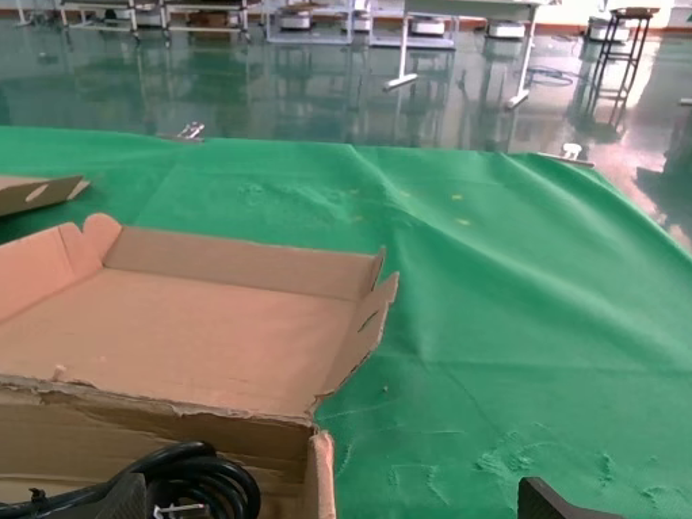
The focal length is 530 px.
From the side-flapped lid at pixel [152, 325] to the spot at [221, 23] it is five hundred centimetres.
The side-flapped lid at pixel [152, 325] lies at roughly thirty-five centimetres from the camera.
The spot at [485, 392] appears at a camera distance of thirty-four centimetres.
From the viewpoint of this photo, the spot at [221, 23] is four hundred seventy-five centimetres away.
